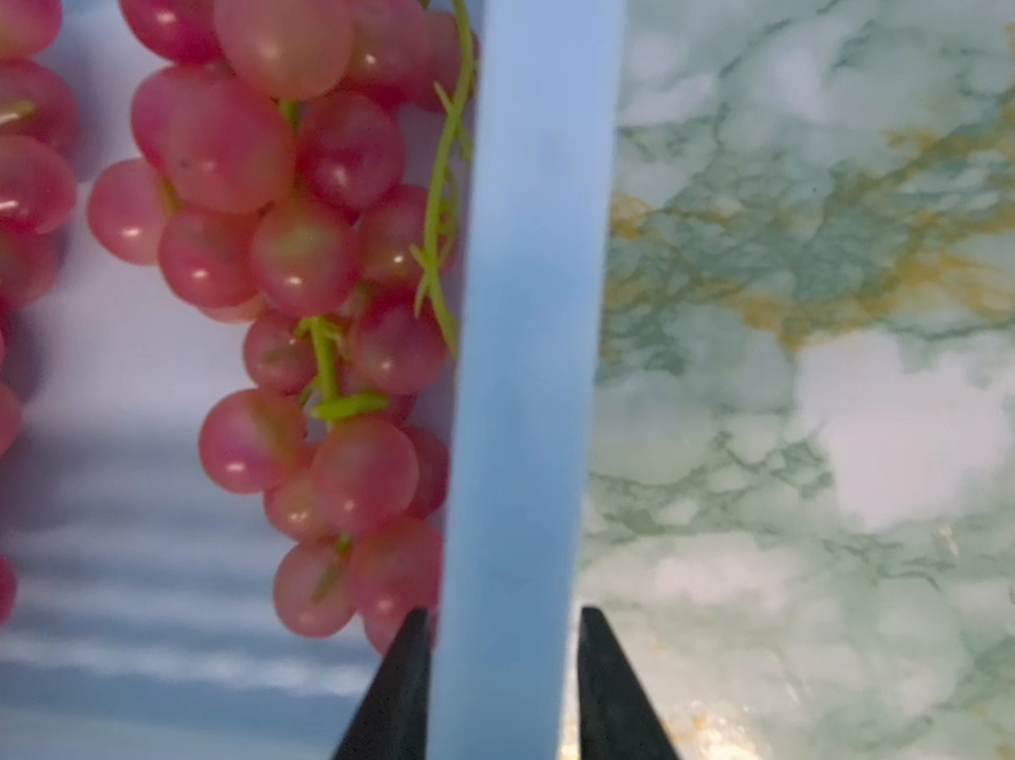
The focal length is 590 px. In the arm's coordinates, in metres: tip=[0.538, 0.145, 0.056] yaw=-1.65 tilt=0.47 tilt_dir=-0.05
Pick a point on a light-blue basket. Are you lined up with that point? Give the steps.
Light-blue basket: pixel (142, 718)
Going straight down, the gripper lands at: (493, 553)
Gap right in the picture ≈ -0.079 m
Gap up in the picture ≈ -0.036 m
Picture right, in the arm's axes = (cos(yaw), sin(yaw)) = (cos(-1.65), sin(-1.65)) = (-0.079, -0.997)
Picture up, in the arm's axes = (-sin(yaw), cos(yaw)) = (0.997, -0.079)
Move = gap right × picture right + gap up × picture up = -0.079 × (-0.079, -0.997) + (-0.036) × (0.997, -0.079) = (-0.030, 0.082) m
Target = tip + move = (0.538, 0.145) + (-0.030, 0.082) = (0.508, 0.227) m
Distance to move = √((-0.030)² + 0.082²) = 0.087 m
Lined up (within 0.02 m)? 0.087 ≥ 0.02, so no
